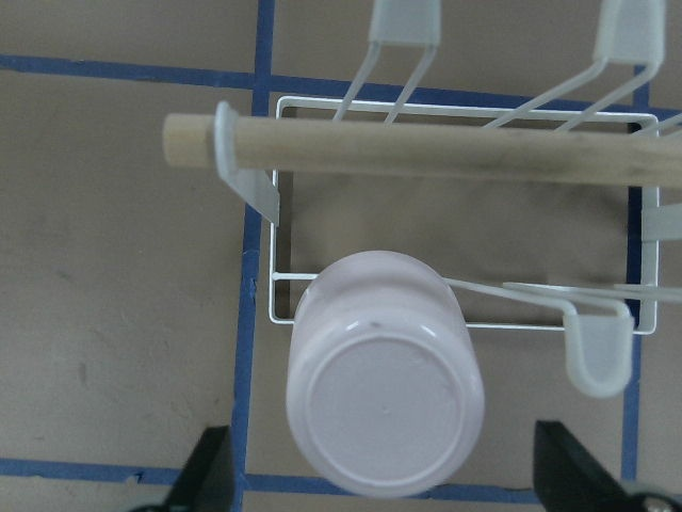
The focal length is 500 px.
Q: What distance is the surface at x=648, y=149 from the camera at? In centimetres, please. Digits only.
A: 12.7
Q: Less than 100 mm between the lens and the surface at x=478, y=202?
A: No.
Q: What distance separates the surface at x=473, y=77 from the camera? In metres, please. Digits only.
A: 0.302
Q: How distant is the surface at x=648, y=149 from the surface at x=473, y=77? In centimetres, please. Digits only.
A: 19.4
